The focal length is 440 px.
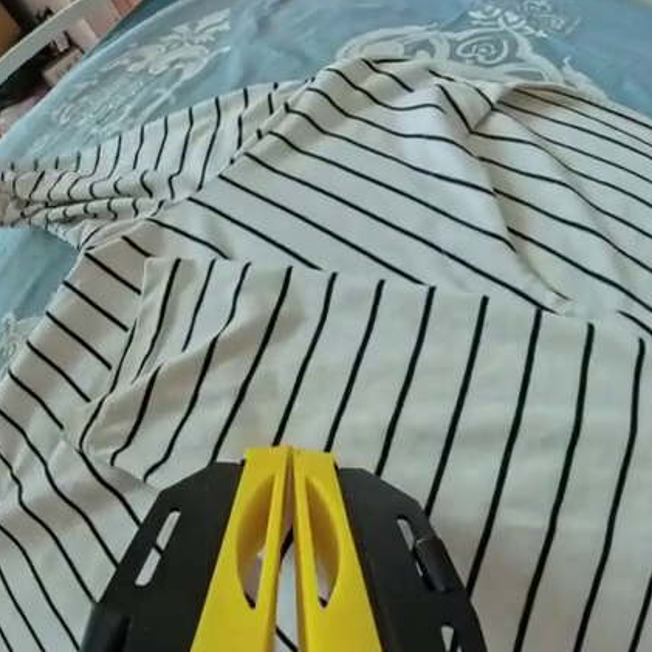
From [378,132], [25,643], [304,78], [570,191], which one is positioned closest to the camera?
[25,643]

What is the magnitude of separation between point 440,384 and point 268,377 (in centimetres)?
8.8

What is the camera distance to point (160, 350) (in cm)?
25.5

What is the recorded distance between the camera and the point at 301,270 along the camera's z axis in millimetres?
263

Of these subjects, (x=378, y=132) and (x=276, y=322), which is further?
(x=378, y=132)

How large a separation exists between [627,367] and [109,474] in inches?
11.21

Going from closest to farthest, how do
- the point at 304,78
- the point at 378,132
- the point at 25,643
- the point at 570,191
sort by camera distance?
the point at 25,643
the point at 570,191
the point at 378,132
the point at 304,78

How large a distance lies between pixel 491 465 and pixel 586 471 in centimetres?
4.5

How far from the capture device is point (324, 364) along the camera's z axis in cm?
22.6

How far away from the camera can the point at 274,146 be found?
0.333 m

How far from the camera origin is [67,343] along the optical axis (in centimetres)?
27.4

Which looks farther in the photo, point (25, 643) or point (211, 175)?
point (211, 175)

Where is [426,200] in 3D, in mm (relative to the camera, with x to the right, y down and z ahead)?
(63, -81, 276)

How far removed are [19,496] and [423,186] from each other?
328mm

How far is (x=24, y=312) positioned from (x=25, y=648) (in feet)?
0.896

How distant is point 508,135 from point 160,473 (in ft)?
1.041

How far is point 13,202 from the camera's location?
0.395m

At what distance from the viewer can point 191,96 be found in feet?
1.458

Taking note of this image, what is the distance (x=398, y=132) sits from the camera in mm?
318

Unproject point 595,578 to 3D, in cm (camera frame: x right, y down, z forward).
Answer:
(12.1, 9.7, 14.6)

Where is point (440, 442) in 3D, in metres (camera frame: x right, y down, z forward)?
(0.054, 0.051, 0.192)

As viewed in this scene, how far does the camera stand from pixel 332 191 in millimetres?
298

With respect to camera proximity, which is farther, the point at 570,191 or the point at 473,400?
the point at 570,191
